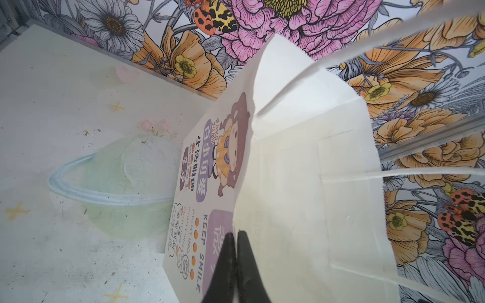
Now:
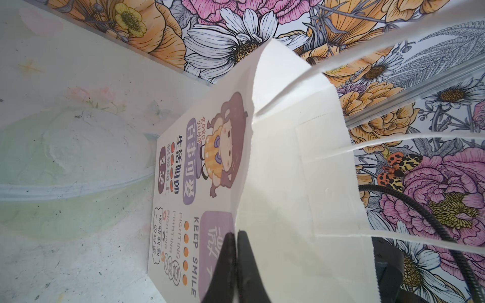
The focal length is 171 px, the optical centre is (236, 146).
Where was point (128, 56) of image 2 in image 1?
[181, 93]
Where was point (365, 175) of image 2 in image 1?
[421, 213]
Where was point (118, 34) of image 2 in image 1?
[176, 77]
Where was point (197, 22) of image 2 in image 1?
[237, 64]
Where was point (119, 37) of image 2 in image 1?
[176, 78]
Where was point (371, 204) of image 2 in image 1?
[431, 250]
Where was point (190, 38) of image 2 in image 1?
[230, 76]
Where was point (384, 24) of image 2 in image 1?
[429, 53]
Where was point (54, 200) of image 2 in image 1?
[123, 207]
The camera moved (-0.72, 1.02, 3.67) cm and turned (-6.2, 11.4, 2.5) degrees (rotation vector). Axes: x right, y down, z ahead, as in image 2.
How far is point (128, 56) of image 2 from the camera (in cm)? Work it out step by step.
Match in image 1: (181, 93)
Lens distortion: small, but non-square pixels can throw off triangulation
Depth by eye ≈ 37.5 cm
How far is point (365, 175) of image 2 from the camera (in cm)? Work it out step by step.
Match in image 1: (421, 213)
Lens distortion: small
Without the rotation = (421, 213) rotated by (6.2, -11.4, -2.5) degrees = (357, 178)
Parallax in x = 357 - 365 = -8 px, too small to triangulate
Depth by eye ≈ 70.0 cm
